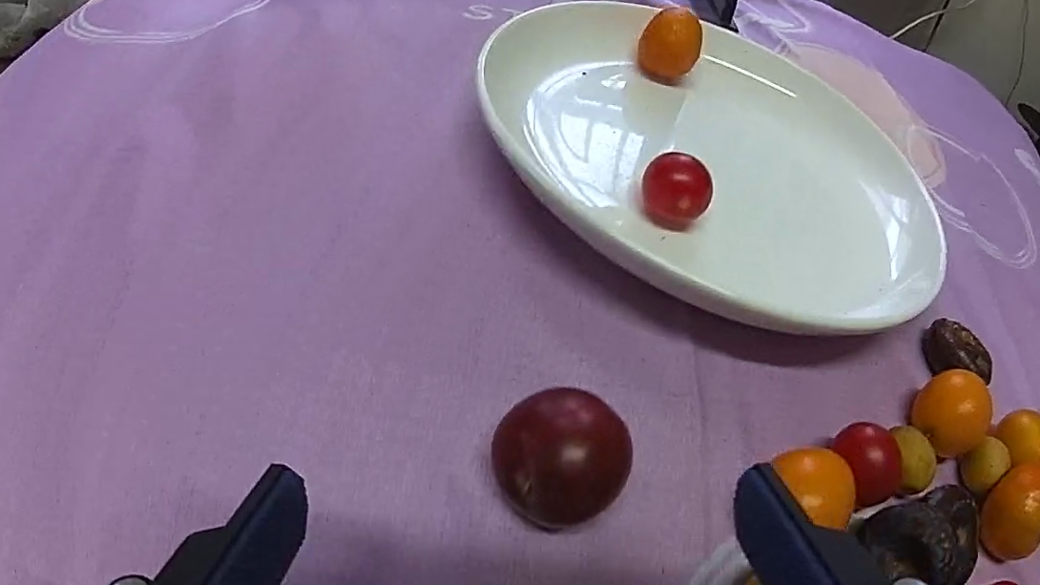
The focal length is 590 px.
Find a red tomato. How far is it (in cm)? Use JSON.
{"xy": [678, 185], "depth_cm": 23.0}
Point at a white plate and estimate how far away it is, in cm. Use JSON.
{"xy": [816, 233], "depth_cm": 27.0}
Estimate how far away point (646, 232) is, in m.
0.242
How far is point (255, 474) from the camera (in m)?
0.159
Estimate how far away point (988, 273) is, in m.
0.295
